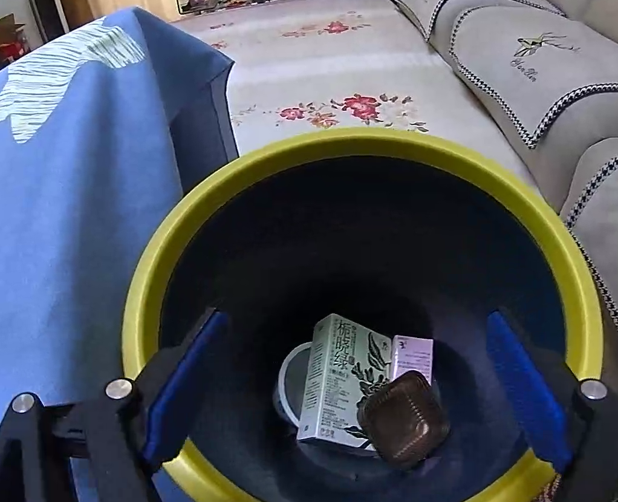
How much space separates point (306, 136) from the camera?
23.0 centimetres

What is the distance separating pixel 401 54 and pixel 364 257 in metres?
1.273

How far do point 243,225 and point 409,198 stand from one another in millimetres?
111

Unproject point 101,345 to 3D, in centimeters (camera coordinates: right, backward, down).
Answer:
(-9.2, -14.1, 4.3)

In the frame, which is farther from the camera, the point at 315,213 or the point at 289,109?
the point at 289,109

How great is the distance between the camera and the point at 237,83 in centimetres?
125.4

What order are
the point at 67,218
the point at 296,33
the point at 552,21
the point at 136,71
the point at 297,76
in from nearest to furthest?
the point at 67,218 < the point at 136,71 < the point at 552,21 < the point at 297,76 < the point at 296,33

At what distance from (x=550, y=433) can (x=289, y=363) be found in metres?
0.275

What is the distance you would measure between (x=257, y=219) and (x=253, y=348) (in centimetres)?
11.5

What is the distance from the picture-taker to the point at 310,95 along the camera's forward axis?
1.139 meters

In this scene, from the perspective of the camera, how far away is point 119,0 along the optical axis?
202.4cm

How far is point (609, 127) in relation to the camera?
541 mm

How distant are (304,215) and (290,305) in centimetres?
9.1

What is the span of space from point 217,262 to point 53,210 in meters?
0.107

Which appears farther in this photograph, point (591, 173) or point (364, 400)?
point (591, 173)

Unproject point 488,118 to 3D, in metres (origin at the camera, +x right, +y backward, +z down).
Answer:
(0.532, -0.969, -0.394)

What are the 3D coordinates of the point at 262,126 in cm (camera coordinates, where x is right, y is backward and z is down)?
(-14.6, -106.2, -36.8)

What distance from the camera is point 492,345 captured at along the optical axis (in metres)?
0.102

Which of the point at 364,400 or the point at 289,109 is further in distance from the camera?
the point at 289,109

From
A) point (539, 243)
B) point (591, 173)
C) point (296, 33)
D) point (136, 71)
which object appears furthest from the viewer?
point (296, 33)

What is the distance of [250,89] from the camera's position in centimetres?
121.4

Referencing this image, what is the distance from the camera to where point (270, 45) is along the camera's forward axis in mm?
1445

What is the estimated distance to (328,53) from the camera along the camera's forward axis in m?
1.327
